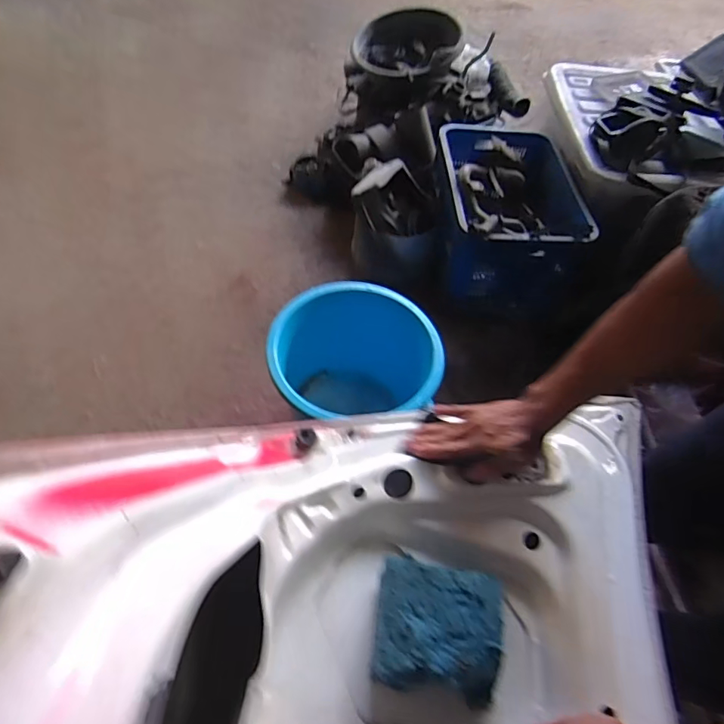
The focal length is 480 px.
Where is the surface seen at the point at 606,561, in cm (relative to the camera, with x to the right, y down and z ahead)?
(27.0, 22.0, 53.7)

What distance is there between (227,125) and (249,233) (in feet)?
2.066

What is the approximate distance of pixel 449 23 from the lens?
1915 millimetres

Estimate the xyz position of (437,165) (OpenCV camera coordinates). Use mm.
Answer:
(265, -689, 1642)

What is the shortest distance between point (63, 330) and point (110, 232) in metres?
0.363

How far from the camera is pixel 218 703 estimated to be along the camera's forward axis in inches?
20.39

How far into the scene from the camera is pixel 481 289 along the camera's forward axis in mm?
1425

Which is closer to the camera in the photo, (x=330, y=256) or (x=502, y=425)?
(x=502, y=425)

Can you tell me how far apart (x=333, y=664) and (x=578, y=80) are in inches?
75.83

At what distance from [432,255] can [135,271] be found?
90.5 cm

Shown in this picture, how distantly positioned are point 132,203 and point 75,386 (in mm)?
738

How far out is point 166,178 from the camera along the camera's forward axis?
6.138 feet

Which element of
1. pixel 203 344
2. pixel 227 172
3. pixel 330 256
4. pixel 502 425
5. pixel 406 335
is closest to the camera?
pixel 502 425

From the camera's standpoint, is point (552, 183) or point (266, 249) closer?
point (552, 183)

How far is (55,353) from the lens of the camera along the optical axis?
1358 mm

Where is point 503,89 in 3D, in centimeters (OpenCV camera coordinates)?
(58.5, -112.7, 193.2)

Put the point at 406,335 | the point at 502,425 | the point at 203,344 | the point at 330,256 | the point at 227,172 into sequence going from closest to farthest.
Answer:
the point at 502,425
the point at 406,335
the point at 203,344
the point at 330,256
the point at 227,172

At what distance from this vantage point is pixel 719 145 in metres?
1.326

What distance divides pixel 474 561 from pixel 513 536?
5.1cm

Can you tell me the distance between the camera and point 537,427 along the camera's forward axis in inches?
20.25

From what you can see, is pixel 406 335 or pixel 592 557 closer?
pixel 592 557

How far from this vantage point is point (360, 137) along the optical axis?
1.667 meters

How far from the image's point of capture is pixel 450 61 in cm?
176.8
